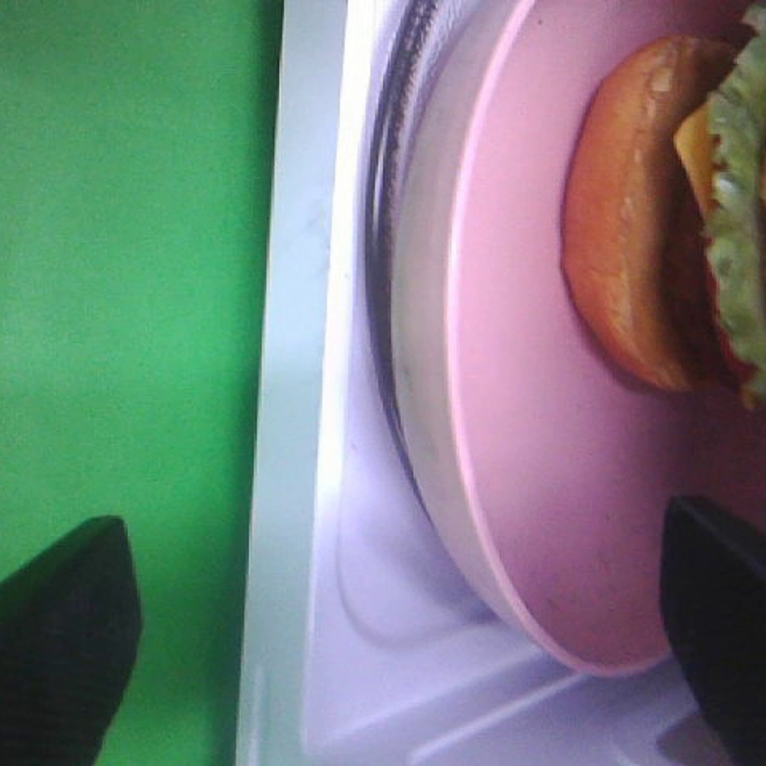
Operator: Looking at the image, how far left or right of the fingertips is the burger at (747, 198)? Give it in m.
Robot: right: 0.094m
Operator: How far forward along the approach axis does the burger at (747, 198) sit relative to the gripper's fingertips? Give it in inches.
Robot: roughly 4.1in
